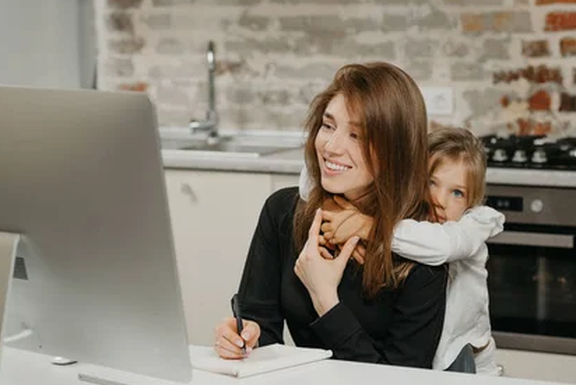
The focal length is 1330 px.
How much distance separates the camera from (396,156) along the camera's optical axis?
2.53 meters

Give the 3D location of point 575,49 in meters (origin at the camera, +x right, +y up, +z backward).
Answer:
(0.91, 0.45, -4.26)

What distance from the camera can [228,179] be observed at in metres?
4.11

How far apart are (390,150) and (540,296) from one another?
4.78ft

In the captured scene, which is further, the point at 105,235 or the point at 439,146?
the point at 439,146

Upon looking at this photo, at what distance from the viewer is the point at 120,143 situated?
190 centimetres

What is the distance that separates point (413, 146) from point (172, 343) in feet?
2.57

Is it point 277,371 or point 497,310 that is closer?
point 277,371

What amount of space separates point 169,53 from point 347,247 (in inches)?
96.3

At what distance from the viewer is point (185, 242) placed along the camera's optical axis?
422 centimetres

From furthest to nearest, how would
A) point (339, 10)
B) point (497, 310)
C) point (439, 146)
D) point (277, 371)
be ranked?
point (339, 10) > point (497, 310) > point (439, 146) > point (277, 371)

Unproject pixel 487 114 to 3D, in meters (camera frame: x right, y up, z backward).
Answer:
(0.65, 0.26, -4.38)

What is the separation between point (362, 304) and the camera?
259 cm

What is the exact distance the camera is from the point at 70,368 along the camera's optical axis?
2.42 m

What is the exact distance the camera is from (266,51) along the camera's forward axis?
468cm

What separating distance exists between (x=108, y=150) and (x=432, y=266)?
886 mm

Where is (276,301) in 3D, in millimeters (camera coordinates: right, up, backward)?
(-24, -225, -2736)

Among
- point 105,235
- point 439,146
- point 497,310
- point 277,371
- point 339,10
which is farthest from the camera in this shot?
point 339,10

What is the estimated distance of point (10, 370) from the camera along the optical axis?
2.41 m

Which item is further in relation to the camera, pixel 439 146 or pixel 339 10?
pixel 339 10

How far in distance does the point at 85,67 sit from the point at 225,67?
58cm

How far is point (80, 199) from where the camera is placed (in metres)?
1.99

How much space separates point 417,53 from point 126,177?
8.76 ft
